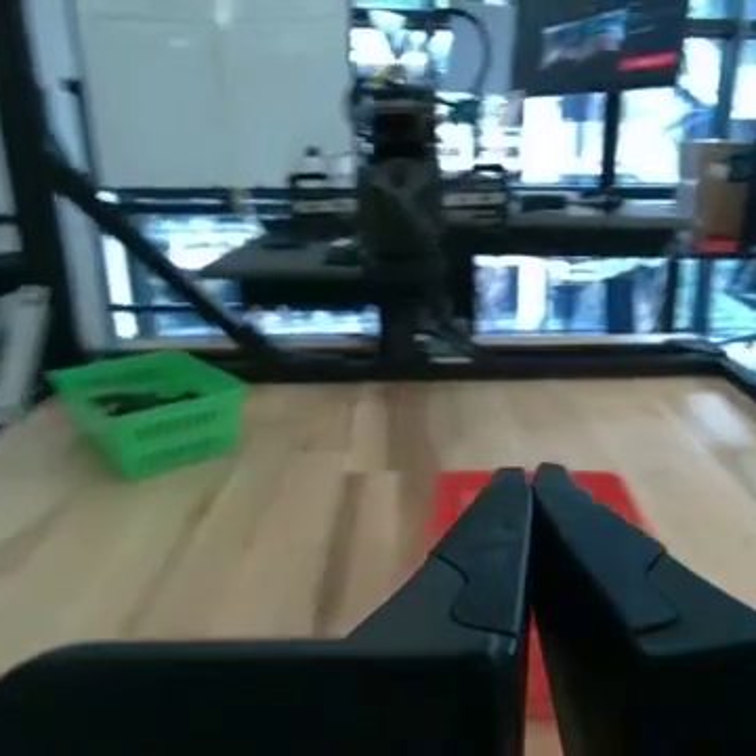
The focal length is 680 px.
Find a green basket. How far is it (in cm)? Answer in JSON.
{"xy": [156, 439], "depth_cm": 53.4}
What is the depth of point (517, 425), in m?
0.643
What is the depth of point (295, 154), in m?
3.178
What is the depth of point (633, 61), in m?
1.606
